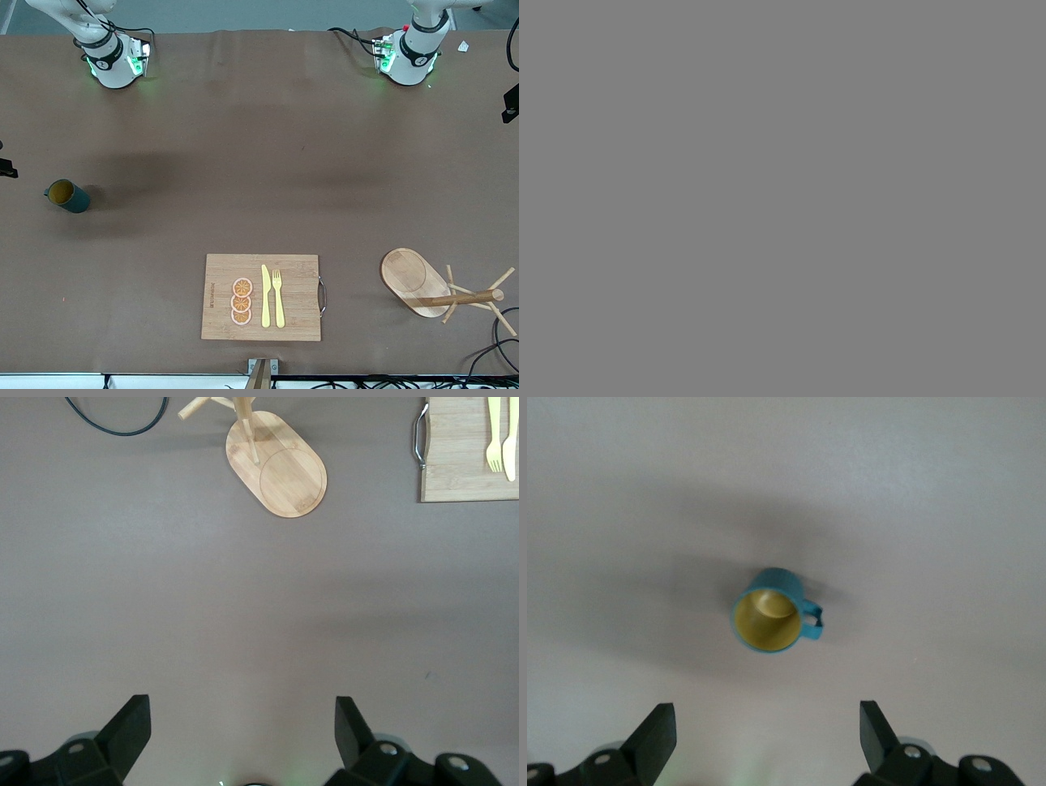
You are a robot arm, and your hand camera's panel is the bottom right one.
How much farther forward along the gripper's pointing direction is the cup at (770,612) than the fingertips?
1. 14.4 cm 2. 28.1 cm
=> 2
